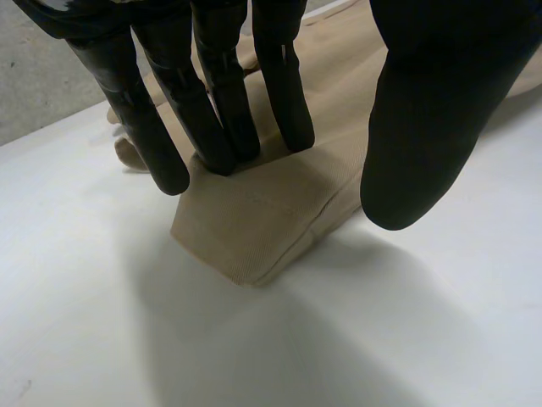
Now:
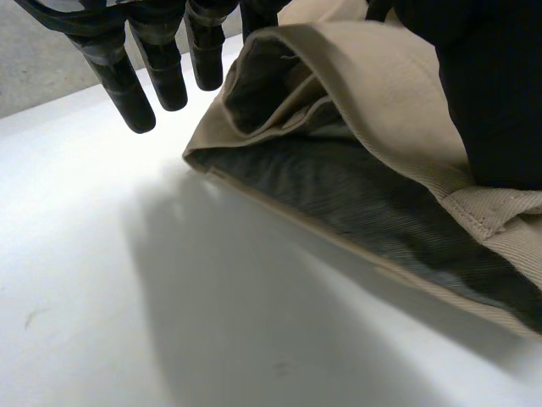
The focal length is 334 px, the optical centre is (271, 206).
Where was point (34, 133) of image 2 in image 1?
[84, 133]
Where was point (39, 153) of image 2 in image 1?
[96, 146]
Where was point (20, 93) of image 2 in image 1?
[62, 102]
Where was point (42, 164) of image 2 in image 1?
[103, 153]
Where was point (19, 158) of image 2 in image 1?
[80, 152]
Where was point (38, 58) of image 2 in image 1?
[77, 70]
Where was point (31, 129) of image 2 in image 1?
[80, 130]
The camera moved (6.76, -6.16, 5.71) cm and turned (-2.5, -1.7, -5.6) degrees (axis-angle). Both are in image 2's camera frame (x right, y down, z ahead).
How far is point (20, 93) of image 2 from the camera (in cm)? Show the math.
Match in image 1: (62, 102)
Lens distortion: small
Corrected for the turn = (62, 102) rotated by (2.5, 1.7, 5.6) degrees = (84, 68)
Parallax in x = 84 - 20 = 64 px
Pixels from centre = 84 - 271 = -187 px
Depth = (focal length · move right - pixels from centre · move ahead) / parallax = (334 · 6.76 - (-187) · 5.71) / 64 = (2257.84 - (-1067.77)) / 64 = 3325.61 / 64 = 52.0 cm
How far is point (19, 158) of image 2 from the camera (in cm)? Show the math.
Match in image 1: (80, 152)
Lens distortion: small
Corrected for the turn = (80, 152) rotated by (2.5, 1.7, 5.6) degrees = (98, 120)
Parallax in x = 98 - 19 = 79 px
Pixels from centre = 98 - 271 = -173 px
Depth = (focal length · move right - pixels from centre · move ahead) / parallax = (334 · 6.76 - (-173) · 5.71) / 79 = (2257.84 - (-987.83)) / 79 = 3245.67 / 79 = 41.1 cm
